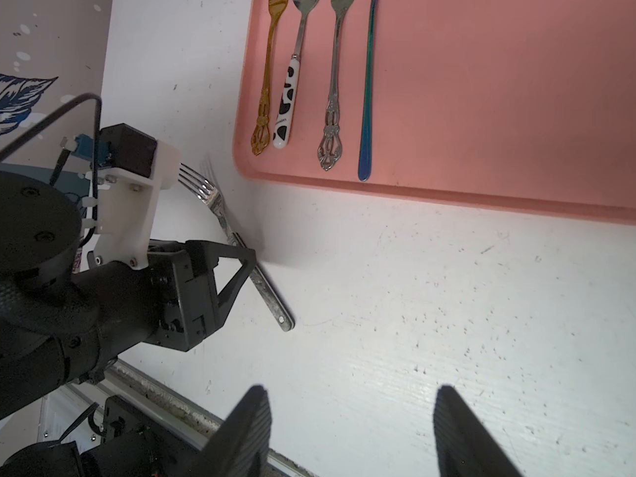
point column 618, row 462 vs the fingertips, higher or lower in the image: lower
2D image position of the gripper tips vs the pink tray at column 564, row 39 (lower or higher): lower
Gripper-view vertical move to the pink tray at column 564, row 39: up
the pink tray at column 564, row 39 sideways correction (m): right: 0.143
